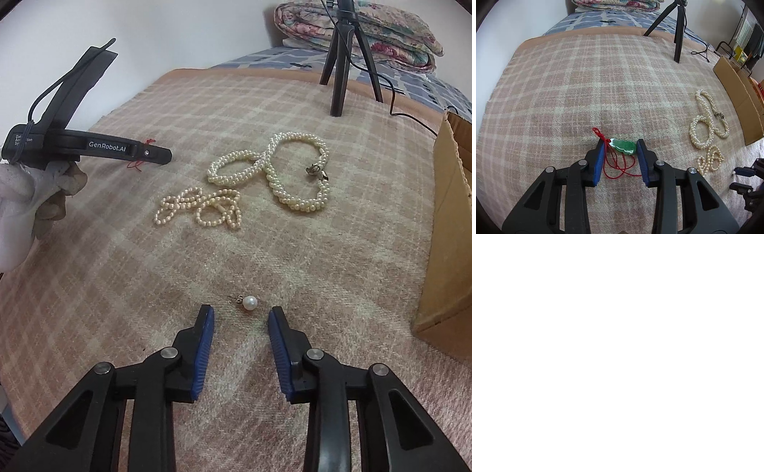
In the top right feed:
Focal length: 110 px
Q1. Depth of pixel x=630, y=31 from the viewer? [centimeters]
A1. 27.6 centimeters.

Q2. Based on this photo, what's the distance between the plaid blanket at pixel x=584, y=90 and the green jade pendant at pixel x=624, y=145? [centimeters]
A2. 9.2 centimeters.

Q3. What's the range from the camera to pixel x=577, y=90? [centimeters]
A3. 14.6 centimeters.

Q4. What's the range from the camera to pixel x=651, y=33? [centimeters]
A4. 28.3 centimeters.

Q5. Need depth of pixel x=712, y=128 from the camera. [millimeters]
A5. 125 millimeters.

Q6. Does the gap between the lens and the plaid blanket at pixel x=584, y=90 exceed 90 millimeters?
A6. Yep.

